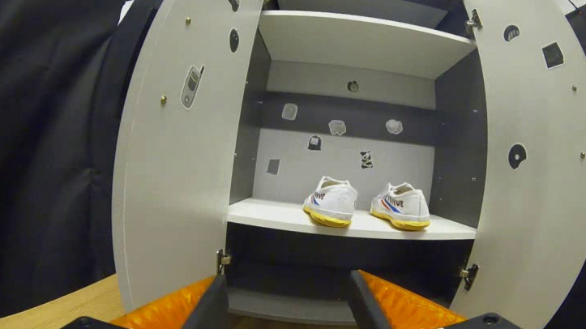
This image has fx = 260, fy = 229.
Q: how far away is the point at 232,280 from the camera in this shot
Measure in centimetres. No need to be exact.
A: Depth: 50 centimetres.
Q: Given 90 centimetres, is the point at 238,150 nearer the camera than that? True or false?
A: true
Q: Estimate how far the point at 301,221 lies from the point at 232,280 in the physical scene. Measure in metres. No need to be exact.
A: It comes to 0.24 metres.
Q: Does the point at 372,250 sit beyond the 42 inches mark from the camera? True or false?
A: false
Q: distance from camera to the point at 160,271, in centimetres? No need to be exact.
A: I'd estimate 22 centimetres.
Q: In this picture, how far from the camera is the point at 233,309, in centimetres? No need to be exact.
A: Roughly 39 centimetres.
